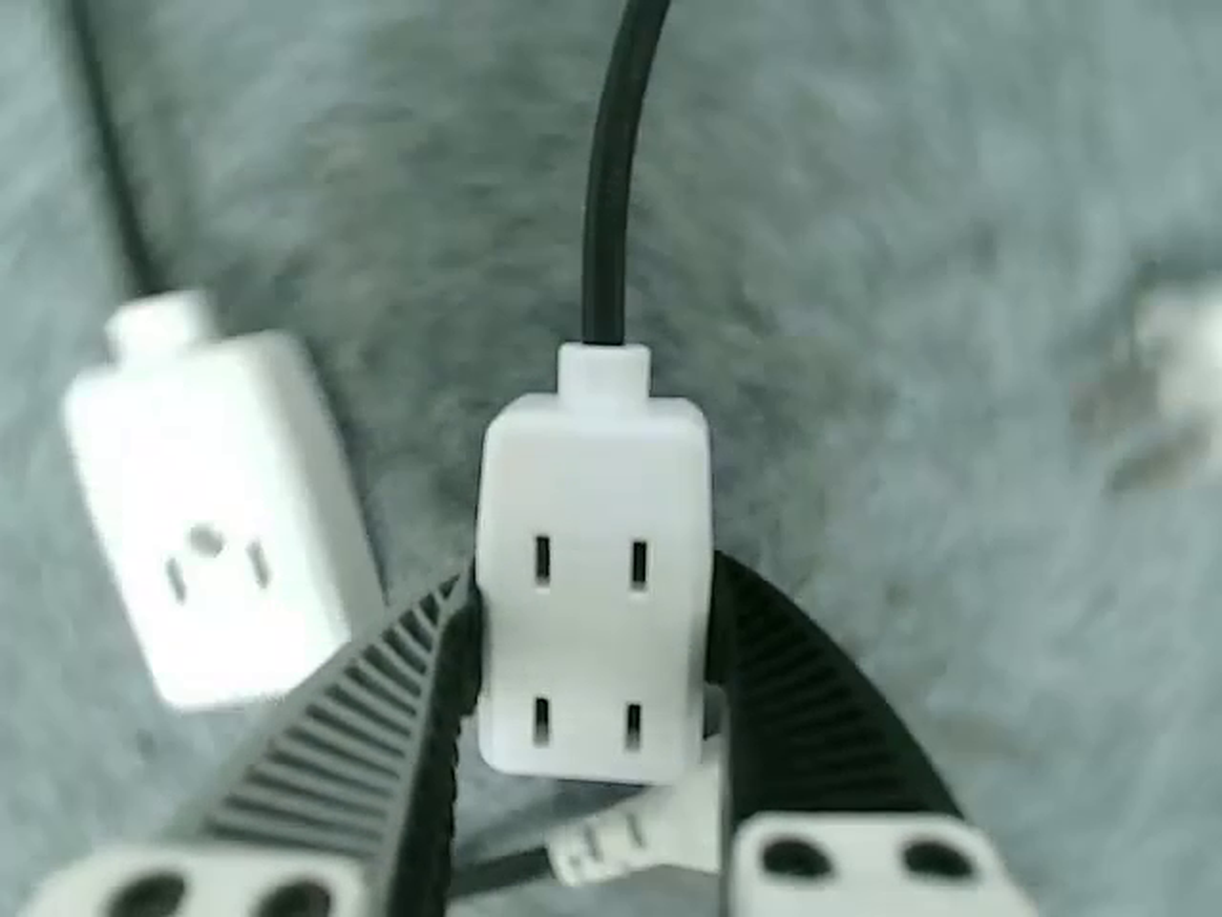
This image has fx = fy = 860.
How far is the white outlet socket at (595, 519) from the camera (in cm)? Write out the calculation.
Actual span ≈ 5.8 cm
Endpoints: (587, 778), (601, 346)
Span in the image = sqrt((601 - 587)^2 + (778 - 346)^2) = 432 px
Distance = focal length * actual span / span in the image = 860 * 5.8 / 432 = 11.5 cm
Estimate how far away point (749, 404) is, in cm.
12.9
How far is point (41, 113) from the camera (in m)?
0.123
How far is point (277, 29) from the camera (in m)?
0.120
